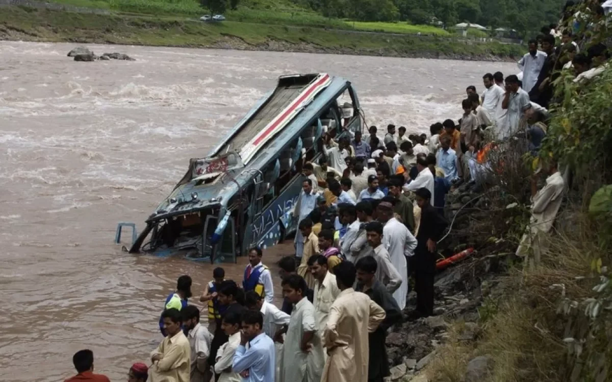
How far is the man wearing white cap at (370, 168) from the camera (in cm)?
1289.8
